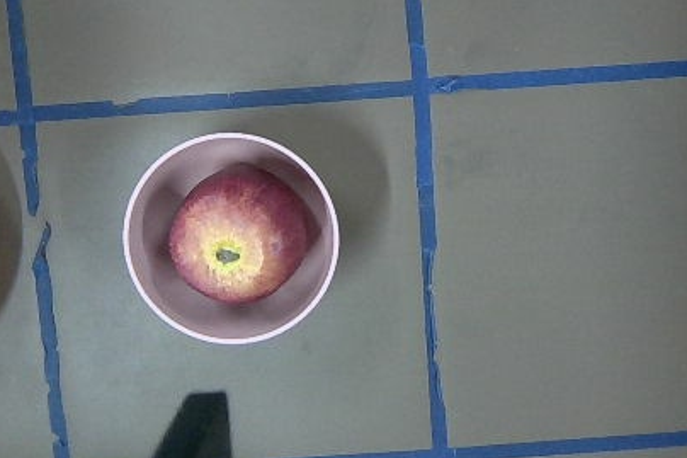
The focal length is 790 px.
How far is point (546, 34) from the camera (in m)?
0.485
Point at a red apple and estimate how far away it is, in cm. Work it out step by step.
Pixel: (238, 234)
Endpoints: (190, 284), (289, 185)
Span in the image = √((289 − 190)² + (284 − 185)²) = 140 px
Actual span ≈ 7.9 cm
Distance from the camera = focal length × actual span / span in the image = 790 × 7.9 / 140 = 44.6 cm
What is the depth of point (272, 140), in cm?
49.4
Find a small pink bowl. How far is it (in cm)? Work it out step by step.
Pixel: (216, 322)
Endpoints: (123, 238), (337, 238)
Span in the image = 337 − 123 = 214 px
Actual span ≈ 12.3 cm
Distance from the camera = focal length × actual span / span in the image = 790 × 12.3 / 214 = 45.4 cm
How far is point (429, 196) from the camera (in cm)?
49.6
